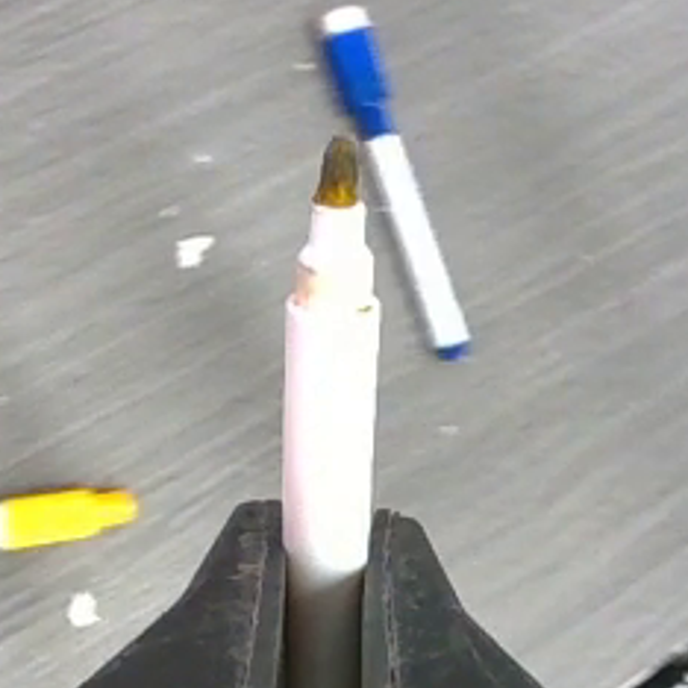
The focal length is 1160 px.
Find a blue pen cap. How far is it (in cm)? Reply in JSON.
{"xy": [348, 33], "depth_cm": 34.2}
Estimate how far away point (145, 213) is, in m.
0.330
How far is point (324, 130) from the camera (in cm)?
35.1
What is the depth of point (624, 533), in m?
0.384
